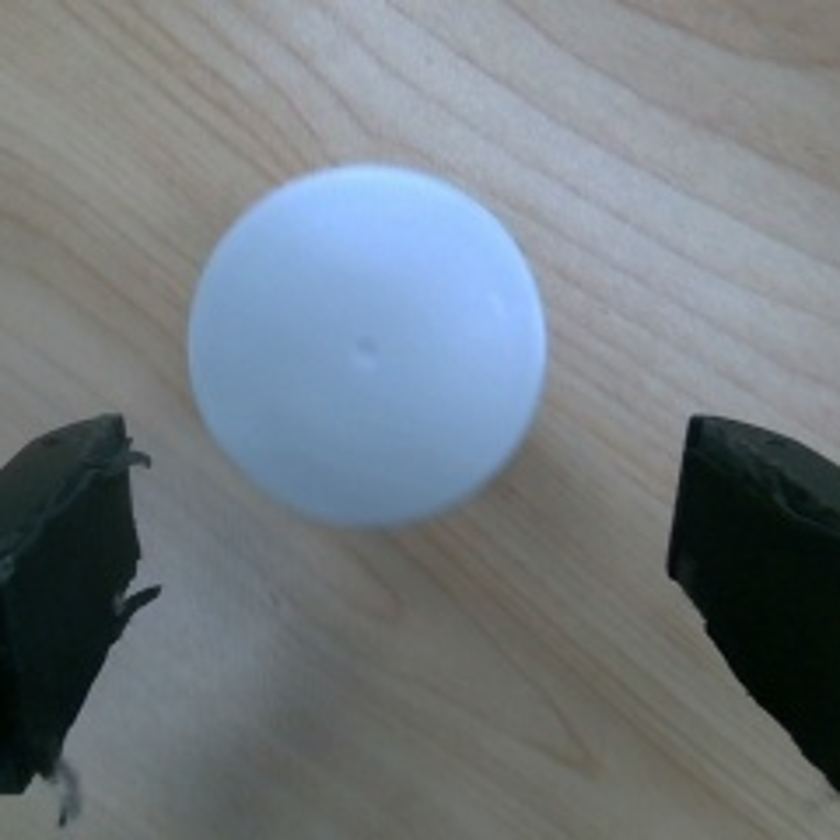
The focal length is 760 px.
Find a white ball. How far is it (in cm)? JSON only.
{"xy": [372, 344], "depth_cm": 8.4}
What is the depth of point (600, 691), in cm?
14.7
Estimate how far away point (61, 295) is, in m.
0.14
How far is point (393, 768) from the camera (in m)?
0.15
